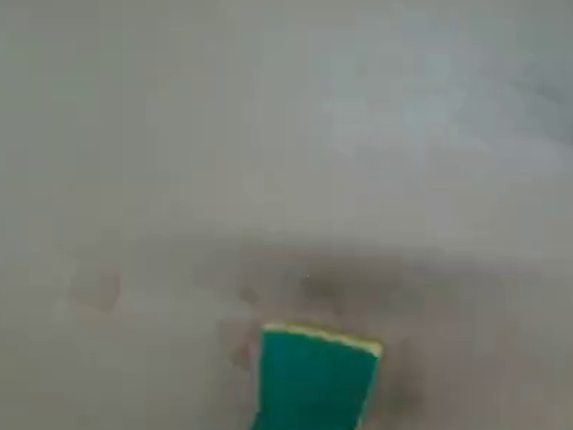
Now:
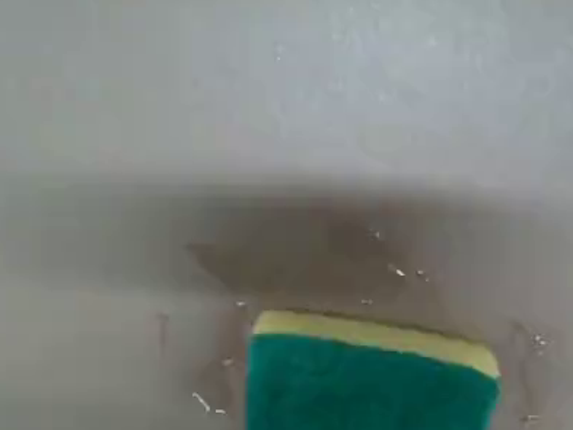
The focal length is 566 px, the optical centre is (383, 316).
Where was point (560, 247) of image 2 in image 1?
[413, 292]
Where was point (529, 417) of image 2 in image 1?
[403, 379]
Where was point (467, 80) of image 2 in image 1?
[364, 215]
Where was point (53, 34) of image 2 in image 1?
[178, 194]
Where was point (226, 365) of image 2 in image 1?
[249, 348]
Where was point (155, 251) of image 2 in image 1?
[217, 291]
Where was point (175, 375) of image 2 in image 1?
[224, 352]
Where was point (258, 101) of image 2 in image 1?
[268, 223]
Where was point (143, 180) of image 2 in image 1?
[214, 258]
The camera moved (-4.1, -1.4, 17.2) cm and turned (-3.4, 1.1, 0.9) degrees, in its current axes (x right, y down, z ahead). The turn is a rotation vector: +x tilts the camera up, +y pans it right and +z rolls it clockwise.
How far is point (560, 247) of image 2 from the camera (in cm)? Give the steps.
Match in image 1: (413, 292)
Lens distortion: small
With the camera's turn undone = (413, 292) rotated by (3.4, -1.1, -0.9) degrees = (402, 258)
Disparity in x = 402 - 560 = -158 px
Pixels from centre = 402 - 383 = 19 px
Depth = (focal length * move right - pixels from centre * move ahead) / disparity = (566 * (-4.1) - 19 * 17.2) / (-158) = (-2320.6 - 326.8) / (-158) = -2647.4 / (-158) = 16.8 cm
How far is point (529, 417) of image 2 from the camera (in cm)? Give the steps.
Match in image 1: (403, 379)
Lens distortion: small
With the camera's turn undone = (403, 379) rotated by (3.4, -1.1, -0.9) degrees = (393, 345)
Disparity in x = 393 - 529 = -136 px
Pixels from centre = 393 - 383 = 10 px
Depth = (focal length * move right - pixels from centre * move ahead) / disparity = (566 * (-4.1) - 10 * 17.2) / (-136) = (-2320.6 - 172) / (-136) = -2492.6 / (-136) = 18.3 cm
